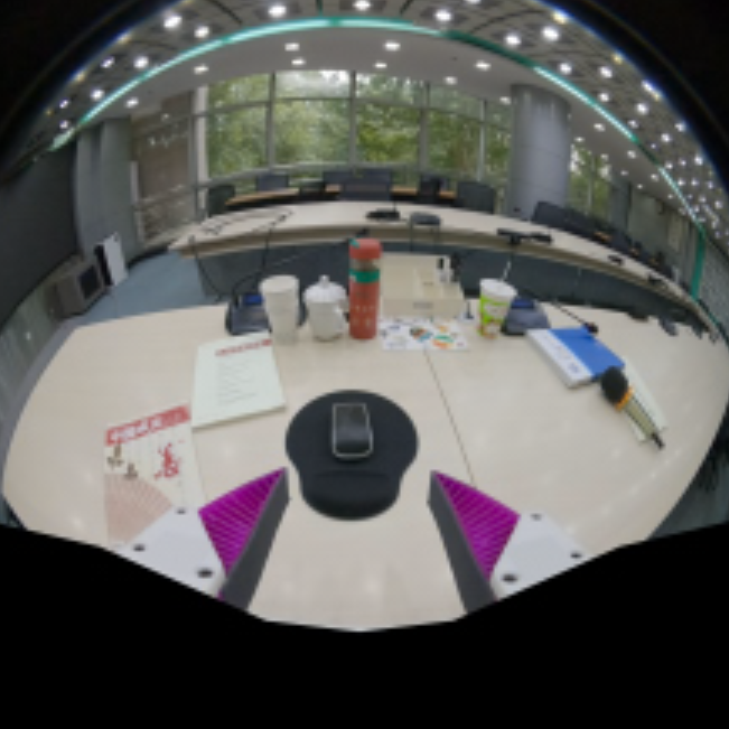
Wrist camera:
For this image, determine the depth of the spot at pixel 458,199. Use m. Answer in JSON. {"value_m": 2.78}
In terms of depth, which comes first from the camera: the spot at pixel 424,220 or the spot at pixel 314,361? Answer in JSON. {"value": "spot at pixel 314,361"}
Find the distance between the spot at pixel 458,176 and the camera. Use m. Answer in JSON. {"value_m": 4.28}
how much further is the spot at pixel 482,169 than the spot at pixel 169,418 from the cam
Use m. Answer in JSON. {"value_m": 3.52}
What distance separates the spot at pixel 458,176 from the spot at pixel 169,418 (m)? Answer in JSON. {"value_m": 5.56}
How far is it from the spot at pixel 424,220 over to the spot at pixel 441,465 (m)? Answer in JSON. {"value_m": 1.62}
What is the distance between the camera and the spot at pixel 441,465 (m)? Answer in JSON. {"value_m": 0.43}
